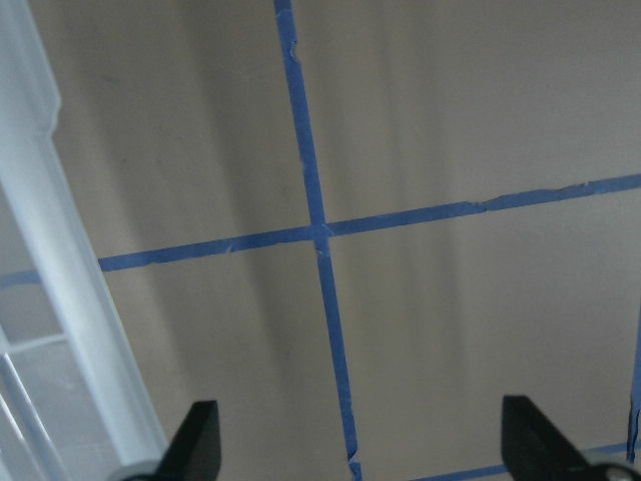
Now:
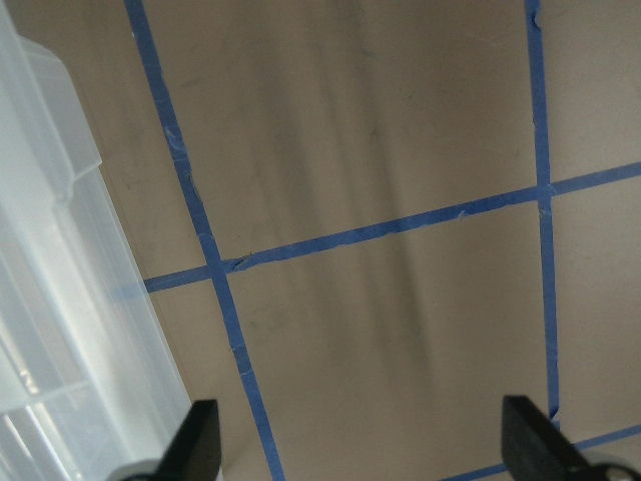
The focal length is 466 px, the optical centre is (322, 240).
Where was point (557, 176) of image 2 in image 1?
[332, 217]
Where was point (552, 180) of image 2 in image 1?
[328, 221]
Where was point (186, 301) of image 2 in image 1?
out of view
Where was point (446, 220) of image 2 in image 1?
[214, 254]
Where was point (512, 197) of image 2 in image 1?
[284, 235]
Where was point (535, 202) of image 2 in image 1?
[310, 242]
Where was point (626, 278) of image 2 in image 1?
[420, 325]
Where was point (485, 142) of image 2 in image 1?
[248, 178]
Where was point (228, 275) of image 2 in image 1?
out of view
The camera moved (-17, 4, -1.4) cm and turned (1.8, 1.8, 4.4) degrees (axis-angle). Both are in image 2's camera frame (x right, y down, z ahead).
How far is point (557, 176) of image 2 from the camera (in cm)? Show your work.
In image 1: (332, 217)
Lens distortion: small
Corrected for the turn = (332, 217) rotated by (-1.8, -1.8, -4.4) degrees = (316, 232)
Parallax in x = 316 - 557 = -241 px
Pixels from centre = 316 - 322 = -6 px
Depth = (focal length * move right - pixels from centre * move ahead) / parallax = (466 * (-17) - (-6) * (-1.4)) / (-241) = (-7922 - 8.4) / (-241) = -7930.4 / (-241) = 32.9 cm
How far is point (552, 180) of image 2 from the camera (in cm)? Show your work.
In image 1: (328, 221)
Lens distortion: small
Corrected for the turn = (328, 221) rotated by (-1.8, -1.8, -4.4) degrees = (312, 236)
Parallax in x = 312 - 552 = -240 px
Pixels from centre = 312 - 322 = -10 px
Depth = (focal length * move right - pixels from centre * move ahead) / parallax = (466 * (-17) - (-10) * (-1.4)) / (-240) = (-7922 - 14) / (-240) = -7936 / (-240) = 33.1 cm
